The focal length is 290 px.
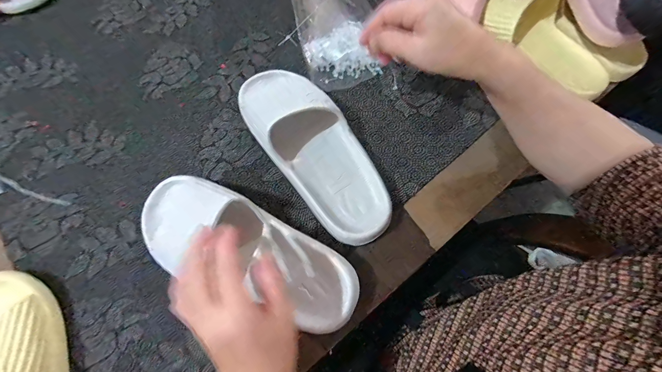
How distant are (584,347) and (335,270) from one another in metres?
0.20

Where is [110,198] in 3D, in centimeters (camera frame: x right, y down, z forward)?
(-29.0, 1.6, 38.1)

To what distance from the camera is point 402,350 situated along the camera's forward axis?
0.39 meters

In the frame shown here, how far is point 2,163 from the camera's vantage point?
39.6cm

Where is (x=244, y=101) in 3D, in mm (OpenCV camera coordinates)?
(-116, -113, 389)

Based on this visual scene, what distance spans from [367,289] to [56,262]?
0.38m

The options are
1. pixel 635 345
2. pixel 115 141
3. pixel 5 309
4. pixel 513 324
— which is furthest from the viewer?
pixel 115 141

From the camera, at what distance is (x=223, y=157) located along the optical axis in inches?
15.41

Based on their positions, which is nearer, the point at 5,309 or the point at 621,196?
the point at 621,196

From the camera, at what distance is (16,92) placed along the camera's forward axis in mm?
439

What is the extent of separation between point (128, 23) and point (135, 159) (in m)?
0.25

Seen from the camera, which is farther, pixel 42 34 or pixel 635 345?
pixel 42 34

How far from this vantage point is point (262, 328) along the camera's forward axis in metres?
0.23

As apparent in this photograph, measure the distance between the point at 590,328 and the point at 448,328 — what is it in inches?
6.10

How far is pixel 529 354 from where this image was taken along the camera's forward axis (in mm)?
219

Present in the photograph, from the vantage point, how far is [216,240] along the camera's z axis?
0.24m

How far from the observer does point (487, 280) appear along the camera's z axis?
1.496 ft

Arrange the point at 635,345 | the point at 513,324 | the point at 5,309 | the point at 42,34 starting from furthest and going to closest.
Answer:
the point at 42,34
the point at 5,309
the point at 513,324
the point at 635,345

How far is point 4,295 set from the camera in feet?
1.02

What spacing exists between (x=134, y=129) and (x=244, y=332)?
34.4 cm

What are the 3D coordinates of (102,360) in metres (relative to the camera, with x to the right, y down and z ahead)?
(-0.249, 0.190, 0.315)

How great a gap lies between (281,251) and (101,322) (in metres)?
0.22

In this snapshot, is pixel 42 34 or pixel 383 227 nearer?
pixel 383 227
